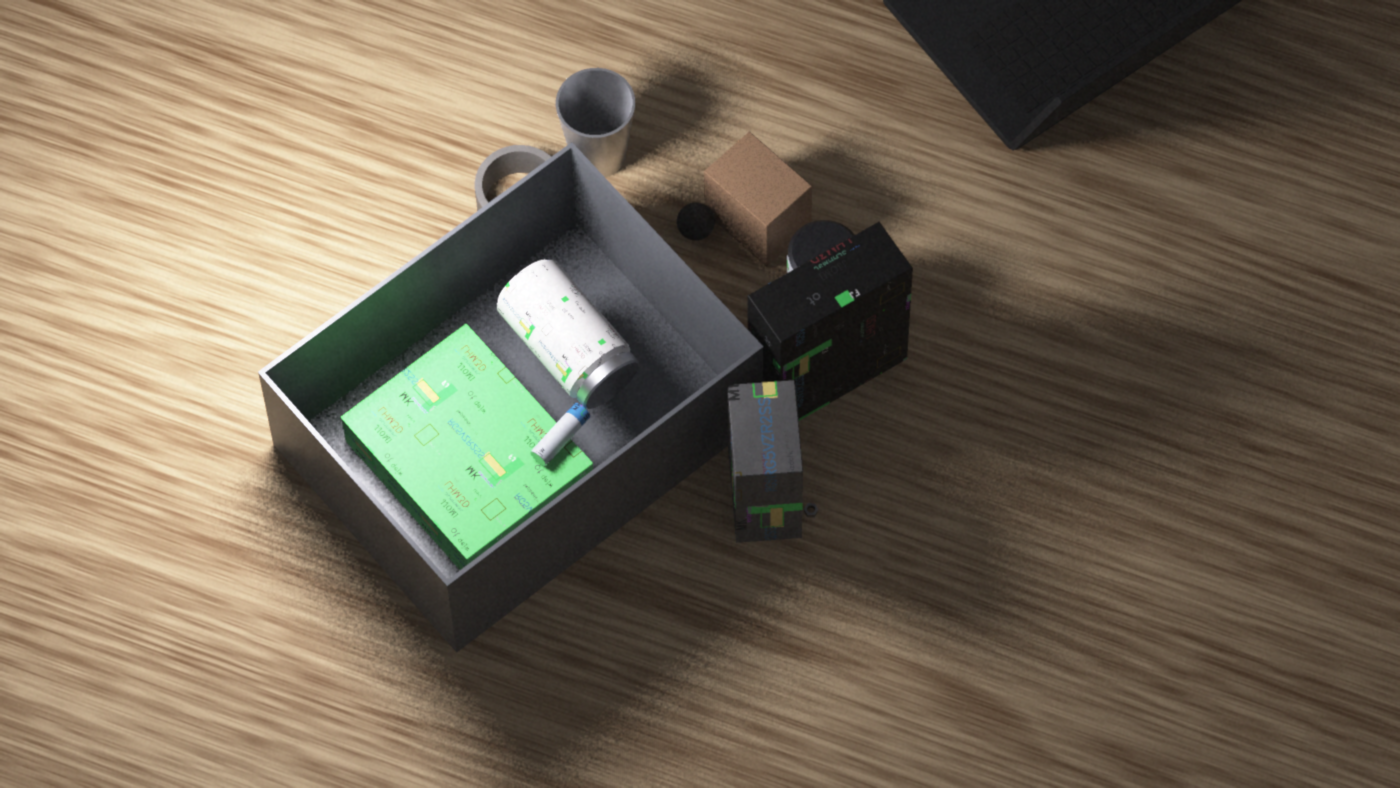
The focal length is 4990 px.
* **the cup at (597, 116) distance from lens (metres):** 5.21
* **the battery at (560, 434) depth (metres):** 5.00
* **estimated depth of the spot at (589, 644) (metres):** 4.99
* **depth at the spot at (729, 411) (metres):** 4.93
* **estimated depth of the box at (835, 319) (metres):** 4.93
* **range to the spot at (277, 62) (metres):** 5.28
